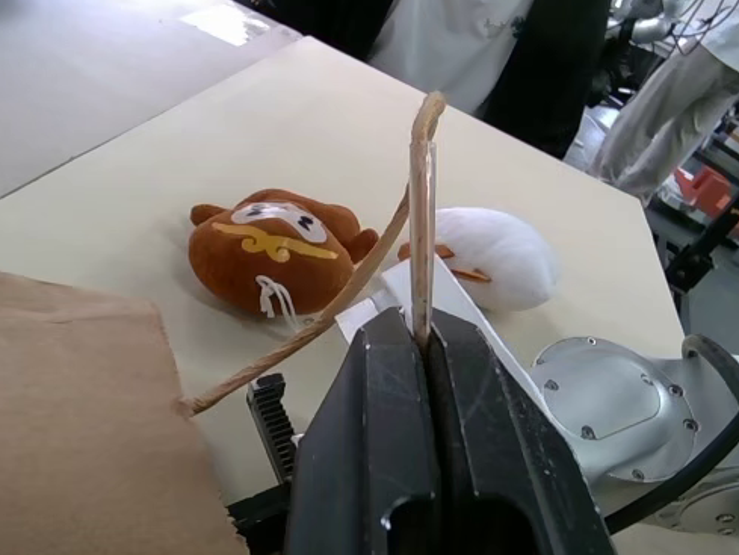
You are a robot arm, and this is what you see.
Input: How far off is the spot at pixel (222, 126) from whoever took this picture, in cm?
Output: 42.6 cm from the camera.
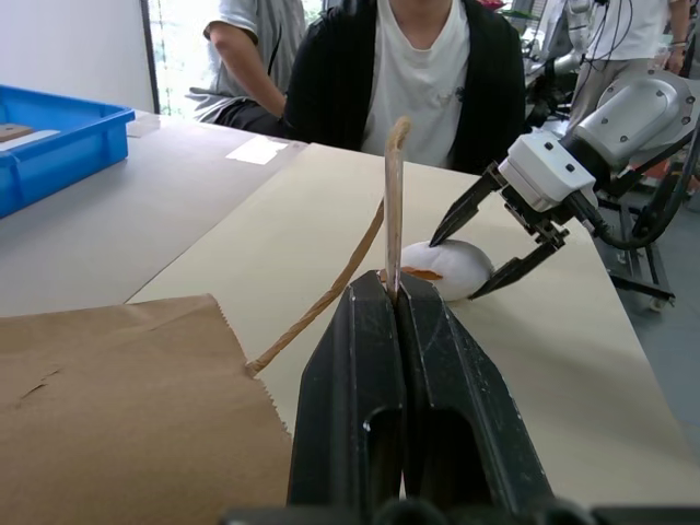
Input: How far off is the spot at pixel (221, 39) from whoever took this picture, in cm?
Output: 111.5 cm from the camera.
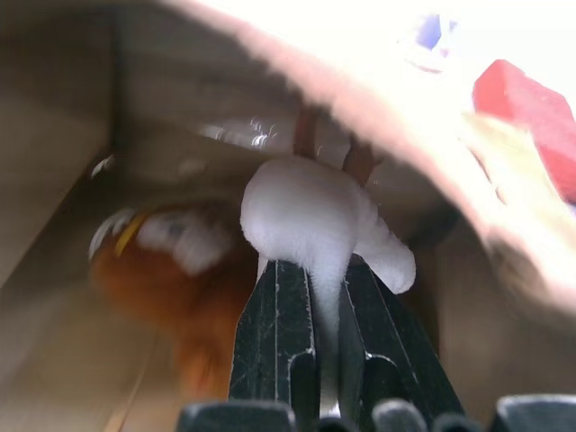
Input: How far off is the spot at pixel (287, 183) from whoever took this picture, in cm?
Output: 9.0 cm from the camera.
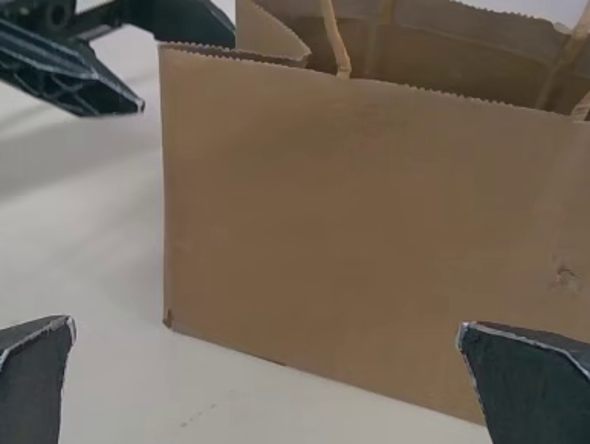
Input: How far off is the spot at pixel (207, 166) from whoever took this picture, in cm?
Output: 23.5 cm from the camera.
